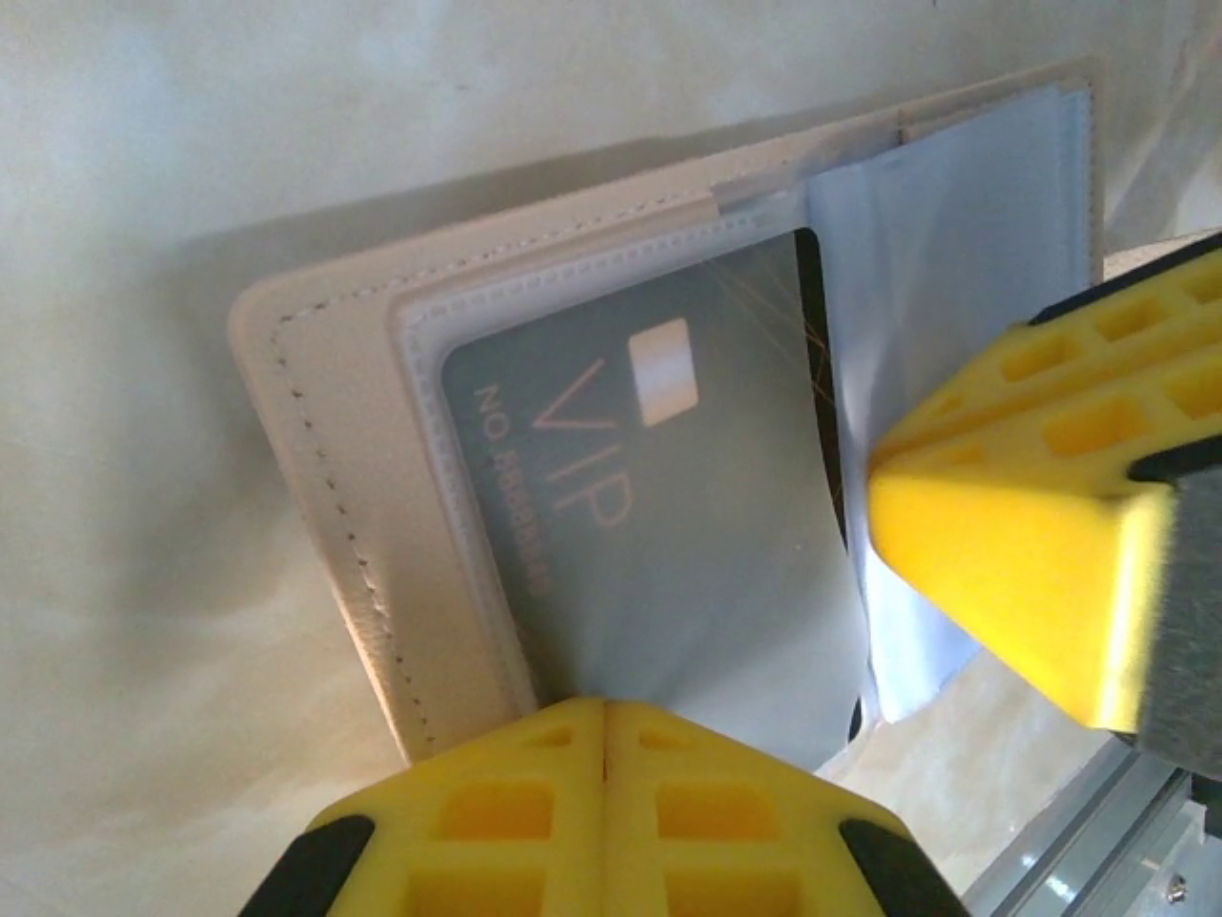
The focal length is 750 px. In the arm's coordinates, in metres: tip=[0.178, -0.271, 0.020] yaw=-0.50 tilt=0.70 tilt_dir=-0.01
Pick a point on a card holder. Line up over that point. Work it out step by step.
Card holder: at (358, 348)
Where the gripper would land: (568, 714)
Error right in the picture: about -0.029 m
Error up in the picture: about 0.048 m
Picture right, in the arm's axes = (cos(yaw), sin(yaw)) = (cos(-0.50), sin(-0.50)) = (0.878, -0.479)
Picture up, in the arm's axes = (-sin(yaw), cos(yaw)) = (0.479, 0.878)
Move = error right * picture right + error up * picture up = -0.029 * (0.878, -0.479) + 0.048 * (0.479, 0.878) = (-0.002, 0.056) m
Goal = tip + move = (0.178, -0.271) + (-0.002, 0.056) = (0.176, -0.215) m
Length of the move = sqrt((-0.002)^2 + 0.056^2) = 0.056 m
Already lined up (within 0.02 m)? 0.056 >= 0.02, so no
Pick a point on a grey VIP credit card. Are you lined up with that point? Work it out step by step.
Grey VIP credit card: at (638, 430)
Where the gripper would land: (568, 714)
Error right in the picture: about 0.005 m
Error up in the picture: about 0.038 m
Picture right, in the arm's axes = (cos(yaw), sin(yaw)) = (cos(-0.50), sin(-0.50)) = (0.878, -0.479)
Picture up, in the arm's axes = (-sin(yaw), cos(yaw)) = (0.479, 0.878)
Move = error right * picture right + error up * picture up = 0.005 * (0.878, -0.479) + 0.038 * (0.479, 0.878) = (0.023, 0.031) m
Goal = tip + move = (0.178, -0.271) + (0.023, 0.031) = (0.201, -0.240) m
Length of the move = sqrt(0.023^2 + 0.031^2) = 0.039 m
Lined up (within 0.02 m)? 0.039 >= 0.02, so no
